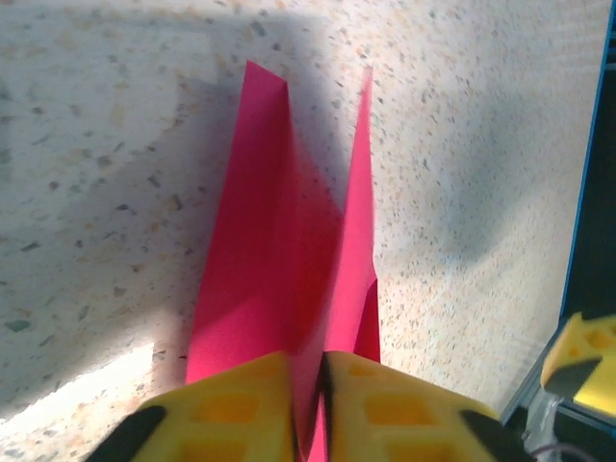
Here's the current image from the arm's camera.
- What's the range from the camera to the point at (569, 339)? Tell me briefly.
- The camera is 176mm from the point at (569, 339).
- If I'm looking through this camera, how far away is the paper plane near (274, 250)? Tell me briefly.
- Roughly 126mm.
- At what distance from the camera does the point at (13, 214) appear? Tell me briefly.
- Approximately 78mm.
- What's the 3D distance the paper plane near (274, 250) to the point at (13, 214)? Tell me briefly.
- The distance is about 70mm.
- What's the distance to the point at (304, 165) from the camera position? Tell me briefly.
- Maybe 133mm.
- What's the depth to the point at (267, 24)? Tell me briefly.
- It's 112mm away.
